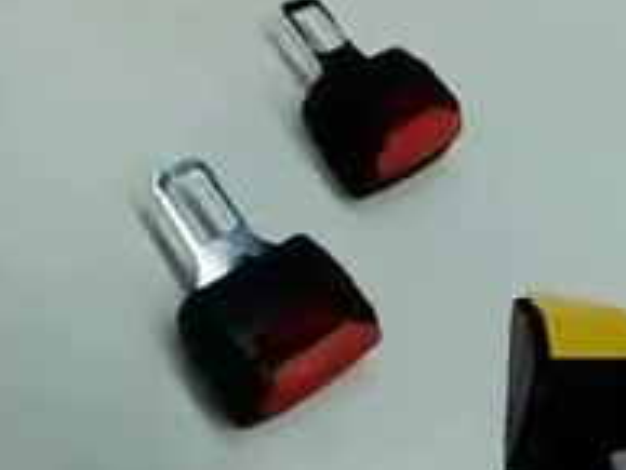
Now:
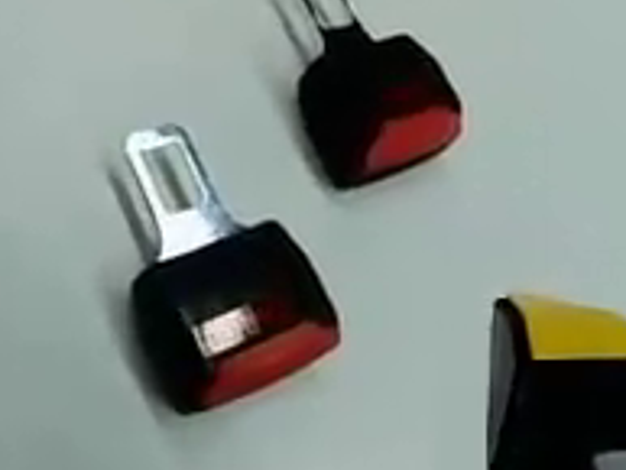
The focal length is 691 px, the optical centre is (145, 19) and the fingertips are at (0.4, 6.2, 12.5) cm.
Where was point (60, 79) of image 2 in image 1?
[78, 131]
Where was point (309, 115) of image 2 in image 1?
[317, 133]
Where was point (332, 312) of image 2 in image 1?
[370, 311]
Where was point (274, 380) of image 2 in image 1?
[325, 383]
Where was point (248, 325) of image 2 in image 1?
[295, 334]
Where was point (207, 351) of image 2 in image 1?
[260, 364]
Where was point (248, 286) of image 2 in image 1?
[289, 298]
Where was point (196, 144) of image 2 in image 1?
[217, 175]
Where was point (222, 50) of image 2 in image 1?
[227, 85]
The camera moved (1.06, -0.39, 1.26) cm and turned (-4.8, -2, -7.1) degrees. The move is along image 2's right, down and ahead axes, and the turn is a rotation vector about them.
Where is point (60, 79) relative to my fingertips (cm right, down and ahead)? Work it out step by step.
Match in image 1: (78, 131)
Lens distortion: small
Without the rotation = (78, 131) rotated by (4.8, 2, 7.1) degrees = (93, 65)
Disparity in x = 93 − 60 = 33 px
Pixels from centre = 93 − 145 = -52 px
Depth = (focal length × move right − pixels from centre × move ahead) ÷ disparity = (691 × 1.06 − (-52) × 1.26) ÷ 33 = (732.46 − (-65.52)) ÷ 33 = 797.98 ÷ 33 = 24.2 cm
Right of the camera = (x − centre x) × depth ÷ focal length = (60 − 145) × 24.2 ÷ 691 = -3.0 cm
Down from the camera = (y − centre y) × depth ÷ focal length = (79 − 19) × 24.2 ÷ 691 = 2.1 cm
From the fingertips = (right, down, depth) − fingertips = (-3.0, 2.1, 24.2) − (0.4, 6.2, 12.5) = (-3.4, -4.1, 11.7) cm
Would closing now pinch that exact spot? no
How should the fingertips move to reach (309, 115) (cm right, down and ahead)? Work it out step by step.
Match in image 1: (317, 133)
Lens distortion: small
Without the rotation = (317, 133) rotated by (4.8, 2, 7.1) degrees = (329, 97)
Disparity in x = 329 − 309 = 20 px
Pixels from centre = 329 − 145 = 184 px
Depth = (focal length × move right − pixels from centre × move ahead) ÷ disparity = (691 × 1.06 − 184 × 1.26) ÷ 20 = (732.46 − 231.84) ÷ 20 = 500.62 ÷ 20 = 25.0 cm
Right of the camera ≈ 6.1 cm
Down from the camera ≈ 3.6 cm
From the fingertips = (right, down, depth) − fingertips = (6.1, 3.6, 25.0) − (0.4, 6.2, 12.5) = (5.7, -2.6, 12.5) cm
Would closing now pinch that exact spot? no
